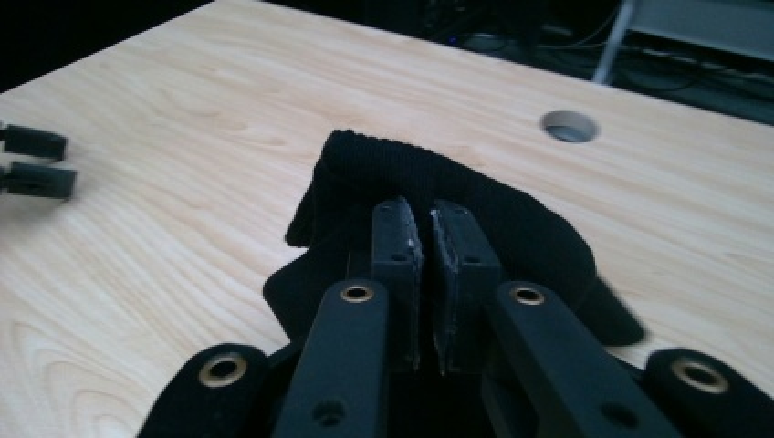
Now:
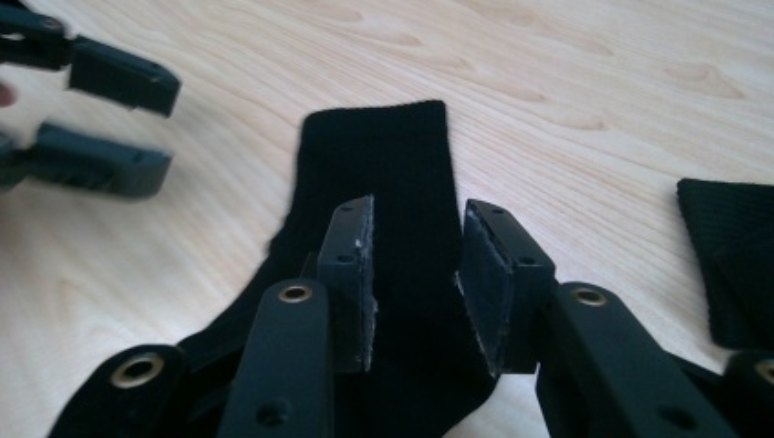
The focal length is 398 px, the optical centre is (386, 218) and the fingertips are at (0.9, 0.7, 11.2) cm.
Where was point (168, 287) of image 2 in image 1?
[93, 317]
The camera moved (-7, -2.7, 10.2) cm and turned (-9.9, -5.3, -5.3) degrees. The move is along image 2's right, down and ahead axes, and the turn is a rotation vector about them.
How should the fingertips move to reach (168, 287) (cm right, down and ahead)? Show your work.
Same point in image 1: (93, 317)
Lens distortion: small
Corrected for the turn = (93, 317) rotated by (9.9, 5.3, 5.3) degrees = (147, 219)
Disparity in y = 219 − 287 = -68 px
Pixels from centre = 219 − 218 = 1 px
Depth = (focal length × move down − pixels from centre × move ahead) / disparity = (398 × (-2.7) − 1 × 10.2) / (-68) = (-1074.6 − 10.2) / (-68) = -1084.8 / (-68) = 16.0 cm
Right of the camera = (x − centre x) × depth / focal length = (168 − 386) × 16.0 / 398 = -8.8 cm
Down from the camera = (y − centre y) × depth / focal length = (287 − 218) × 16.0 / 398 = 2.8 cm
From the fingertips = (right, down, depth) − fingertips = (-8.8, 2.8, 16.0) − (0.9, 0.7, 11.2) = (-9.7, 2.1, 4.8) cm
Would closing now pinch that exact spot? no
